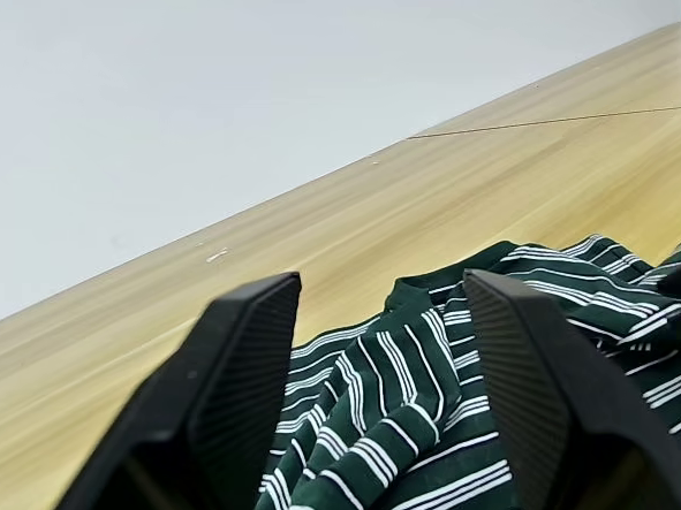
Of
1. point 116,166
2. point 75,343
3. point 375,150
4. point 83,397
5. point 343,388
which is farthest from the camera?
point 375,150

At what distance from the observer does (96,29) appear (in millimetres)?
497

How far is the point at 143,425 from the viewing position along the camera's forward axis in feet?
0.165

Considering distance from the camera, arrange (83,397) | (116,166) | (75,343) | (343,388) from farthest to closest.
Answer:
(116,166)
(75,343)
(83,397)
(343,388)

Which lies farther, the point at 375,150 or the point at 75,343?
the point at 375,150

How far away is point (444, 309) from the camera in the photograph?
0.247 metres

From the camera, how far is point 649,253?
247mm

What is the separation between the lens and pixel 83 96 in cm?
51.0

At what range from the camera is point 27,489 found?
0.242 metres

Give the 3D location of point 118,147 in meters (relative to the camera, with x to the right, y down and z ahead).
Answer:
(-0.334, -0.161, 0.546)

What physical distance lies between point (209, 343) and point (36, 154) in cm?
61.4

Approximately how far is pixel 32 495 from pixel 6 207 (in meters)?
0.440

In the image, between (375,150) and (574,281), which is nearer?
(574,281)

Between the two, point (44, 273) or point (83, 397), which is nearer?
point (83, 397)

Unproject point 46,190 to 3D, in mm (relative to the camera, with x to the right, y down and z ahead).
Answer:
(-423, -92, 523)

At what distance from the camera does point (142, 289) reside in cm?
51.6

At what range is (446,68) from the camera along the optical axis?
2.393 feet

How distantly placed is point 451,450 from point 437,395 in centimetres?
2.7

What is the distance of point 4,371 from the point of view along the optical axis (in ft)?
1.357

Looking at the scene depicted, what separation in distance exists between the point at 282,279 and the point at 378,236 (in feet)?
1.062

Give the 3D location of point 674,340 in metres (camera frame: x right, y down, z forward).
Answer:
(0.162, 0.041, 0.161)

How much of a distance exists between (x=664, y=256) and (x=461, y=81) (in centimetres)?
63.4

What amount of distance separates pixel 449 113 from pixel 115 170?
0.645 meters
